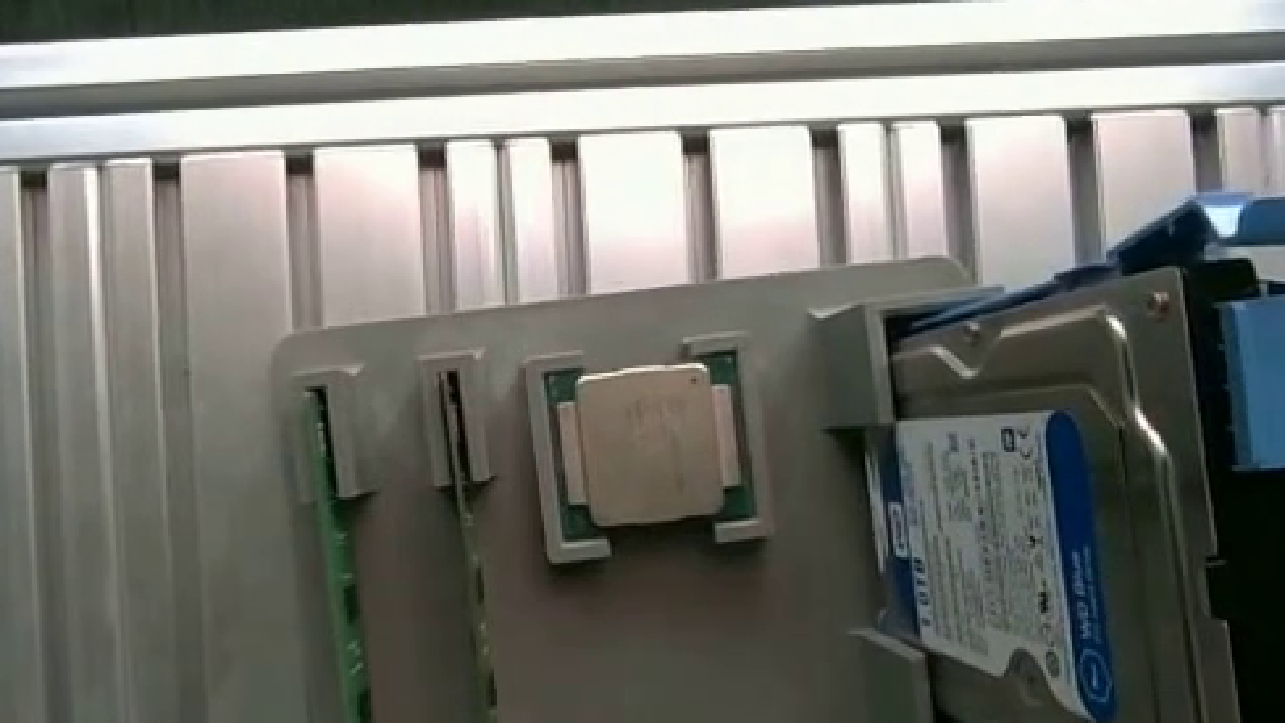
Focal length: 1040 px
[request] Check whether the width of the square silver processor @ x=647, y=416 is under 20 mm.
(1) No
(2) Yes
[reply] 1
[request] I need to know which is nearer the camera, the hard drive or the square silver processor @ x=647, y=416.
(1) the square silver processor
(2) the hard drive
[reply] 2
